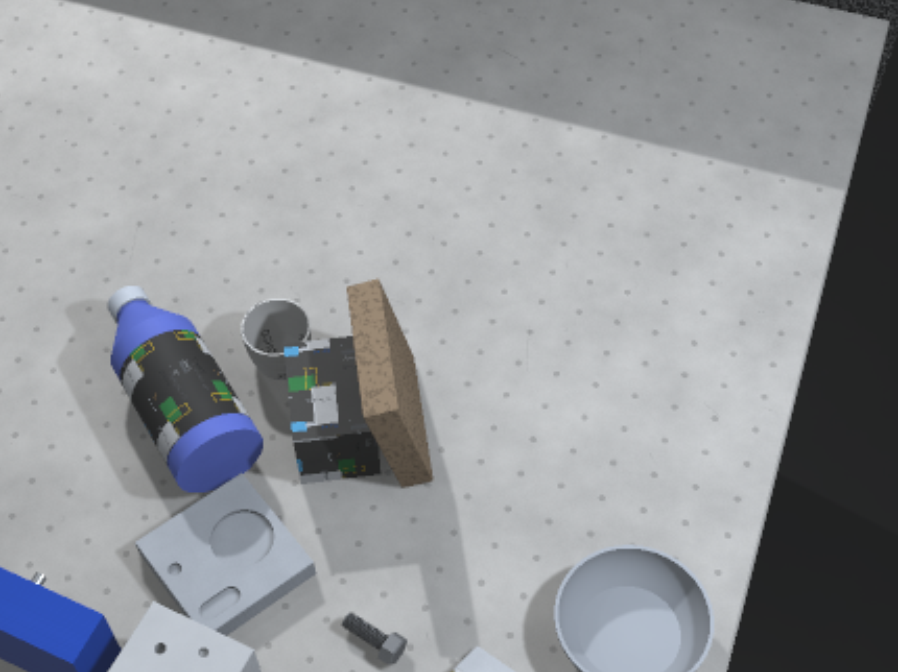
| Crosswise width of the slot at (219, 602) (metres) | 0.014 |
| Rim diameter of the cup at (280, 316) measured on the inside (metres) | 0.048 |
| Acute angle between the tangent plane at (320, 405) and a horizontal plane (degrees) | 0 |
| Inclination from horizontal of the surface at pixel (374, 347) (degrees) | 12 |
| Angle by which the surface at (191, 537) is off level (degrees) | 0 |
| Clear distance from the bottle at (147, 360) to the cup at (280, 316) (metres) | 0.025 |
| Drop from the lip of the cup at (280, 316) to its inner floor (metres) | 0.038 |
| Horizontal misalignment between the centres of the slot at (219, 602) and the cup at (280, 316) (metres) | 0.210 |
